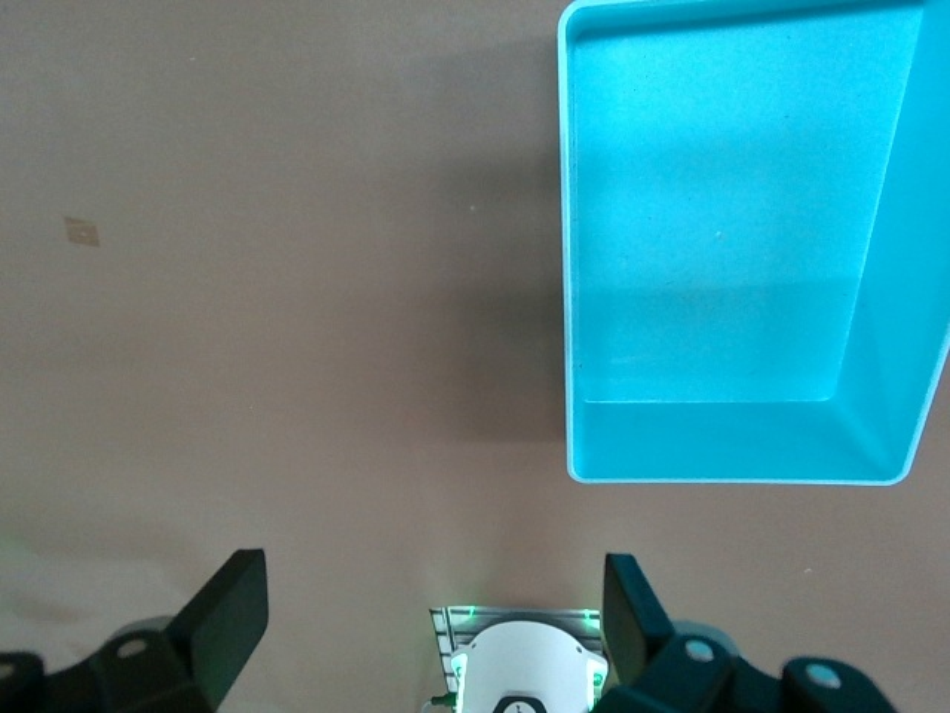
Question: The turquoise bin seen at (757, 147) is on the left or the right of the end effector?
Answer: Right.

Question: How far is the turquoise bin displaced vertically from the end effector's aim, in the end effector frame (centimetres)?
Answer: Estimate: 18.1 centimeters up.

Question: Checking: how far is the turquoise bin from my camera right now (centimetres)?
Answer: The depth is 40.9 centimeters.

